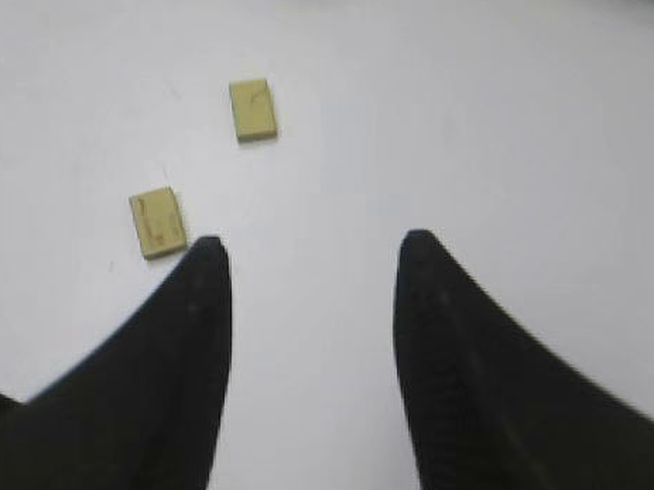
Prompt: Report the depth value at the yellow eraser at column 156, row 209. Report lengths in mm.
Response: ~338 mm

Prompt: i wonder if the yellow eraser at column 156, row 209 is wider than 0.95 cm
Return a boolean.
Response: true

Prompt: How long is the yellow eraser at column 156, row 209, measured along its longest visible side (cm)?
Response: ~3.2 cm

